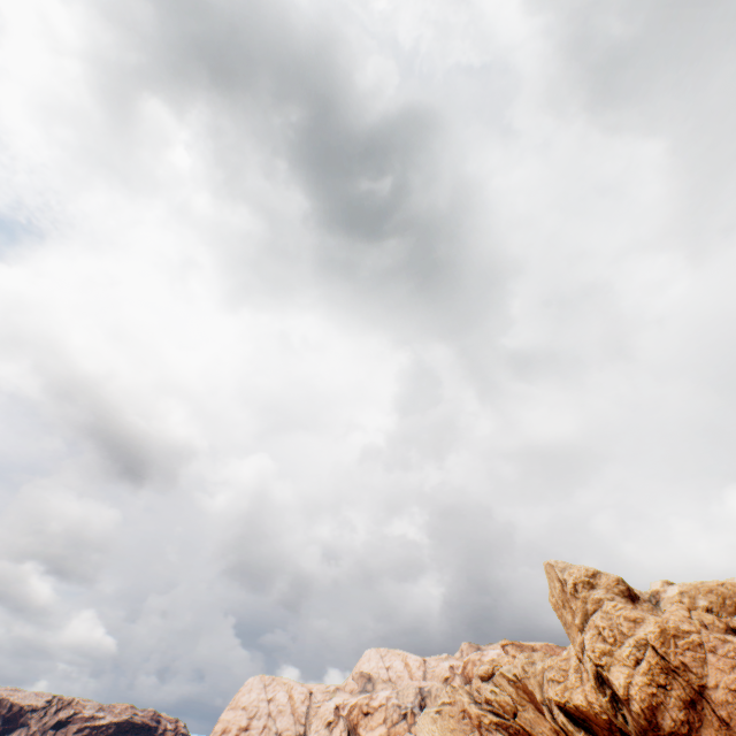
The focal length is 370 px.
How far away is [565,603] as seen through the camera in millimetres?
63562

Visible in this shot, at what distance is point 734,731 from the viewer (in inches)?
1515

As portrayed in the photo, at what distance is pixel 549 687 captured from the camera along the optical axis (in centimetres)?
6556

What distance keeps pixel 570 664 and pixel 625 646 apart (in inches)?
984

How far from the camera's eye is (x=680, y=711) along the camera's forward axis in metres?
41.0

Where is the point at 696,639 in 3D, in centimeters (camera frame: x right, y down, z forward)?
(3965, 3284, 4444)

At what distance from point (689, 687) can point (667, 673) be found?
1978 mm

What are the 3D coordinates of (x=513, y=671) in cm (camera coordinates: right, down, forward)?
(2957, 6160, 7481)

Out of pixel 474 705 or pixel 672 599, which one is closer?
pixel 672 599

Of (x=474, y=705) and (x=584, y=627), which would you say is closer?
(x=584, y=627)

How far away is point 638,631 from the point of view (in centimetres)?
4834

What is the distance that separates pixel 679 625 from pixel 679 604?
11855 millimetres

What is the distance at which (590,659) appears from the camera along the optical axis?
49.1 m

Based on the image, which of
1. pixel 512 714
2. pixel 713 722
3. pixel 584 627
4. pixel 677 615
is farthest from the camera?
pixel 512 714

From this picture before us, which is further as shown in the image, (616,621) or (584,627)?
(584,627)

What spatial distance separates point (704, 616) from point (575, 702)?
25113 millimetres

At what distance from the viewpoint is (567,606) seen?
2483 inches

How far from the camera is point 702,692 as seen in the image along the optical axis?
41.0 meters

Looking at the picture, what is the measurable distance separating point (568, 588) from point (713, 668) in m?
19.2

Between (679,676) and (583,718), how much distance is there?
26.9 meters

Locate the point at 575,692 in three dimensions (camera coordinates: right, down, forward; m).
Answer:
(34.43, 53.88, 61.03)

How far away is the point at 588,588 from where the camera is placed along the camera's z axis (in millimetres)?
58438

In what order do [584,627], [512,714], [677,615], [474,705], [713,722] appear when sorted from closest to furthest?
[713,722] < [677,615] < [584,627] < [512,714] < [474,705]
